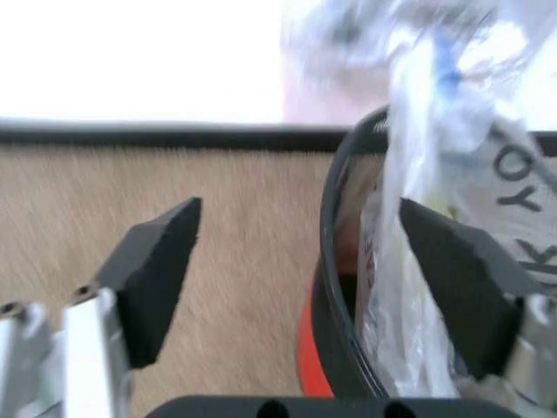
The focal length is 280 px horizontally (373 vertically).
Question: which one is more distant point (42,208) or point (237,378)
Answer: point (42,208)

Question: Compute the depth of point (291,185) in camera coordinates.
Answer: roughly 53.1 centimetres

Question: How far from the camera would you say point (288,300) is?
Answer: roughly 44.6 centimetres

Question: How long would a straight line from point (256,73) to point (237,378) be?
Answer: roughly 33.9 centimetres

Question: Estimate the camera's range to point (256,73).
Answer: roughly 43.7 centimetres

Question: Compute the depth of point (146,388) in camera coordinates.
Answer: roughly 38.1 centimetres

